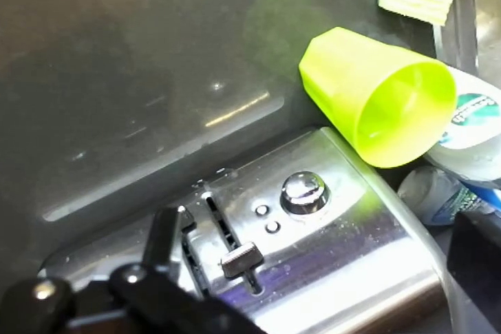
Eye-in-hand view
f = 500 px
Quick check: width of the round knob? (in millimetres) 36mm
